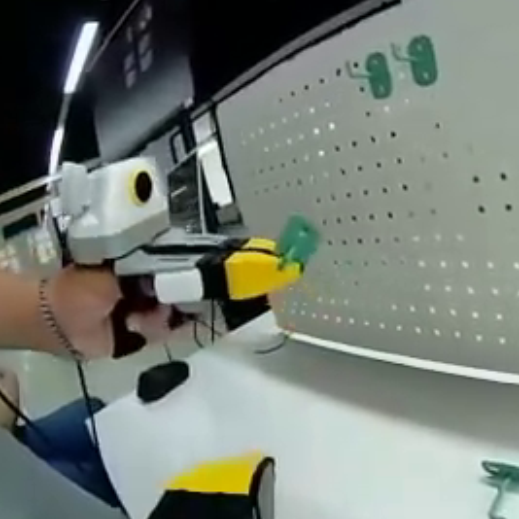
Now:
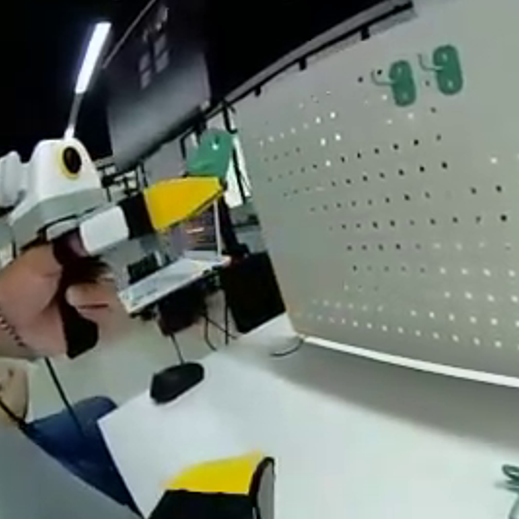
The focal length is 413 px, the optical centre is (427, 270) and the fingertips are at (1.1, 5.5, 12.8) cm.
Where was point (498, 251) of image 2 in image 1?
[477, 243]
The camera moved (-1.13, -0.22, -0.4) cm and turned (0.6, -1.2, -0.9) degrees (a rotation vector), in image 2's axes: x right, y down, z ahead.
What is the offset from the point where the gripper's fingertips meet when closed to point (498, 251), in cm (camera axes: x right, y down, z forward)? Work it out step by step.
Same point in image 1: (477, 243)
Lens distortion: small
Without the rotation = (477, 243) rotated by (-0.6, 1.2, 0.9) degrees = (486, 248)
Disparity in x = 486 − 498 = -12 px
Pixels from centre = 486 − 427 = 59 px
Depth = (focal length × move right − pixels from centre × move ahead) ÷ disparity = (413 × (-1.13) − 59 × (-0.4)) ÷ (-12) = (-466.69 − (-23.6)) ÷ (-12) = -443.09 ÷ (-12) = 36.9 cm
Right of the camera ≈ 6.5 cm
Down from the camera ≈ -1.7 cm
Offset = (right, down, depth) − fingertips = (6.5, -1.7, 36.9) − (1.1, 5.5, 12.8) = (5.4, -7.2, 24.1) cm
Between the fingers? no
